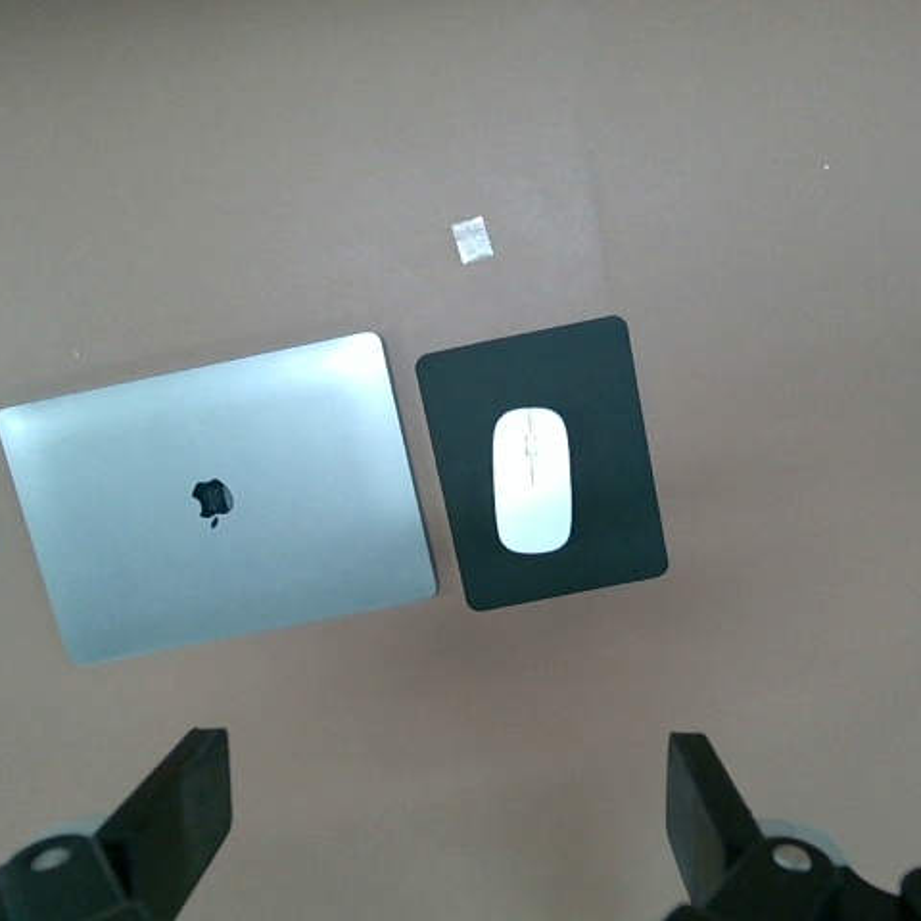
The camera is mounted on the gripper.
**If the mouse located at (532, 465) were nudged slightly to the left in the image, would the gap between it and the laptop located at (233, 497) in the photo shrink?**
yes

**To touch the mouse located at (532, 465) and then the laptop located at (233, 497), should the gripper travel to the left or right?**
left

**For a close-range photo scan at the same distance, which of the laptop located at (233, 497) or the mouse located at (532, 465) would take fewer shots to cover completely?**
the mouse

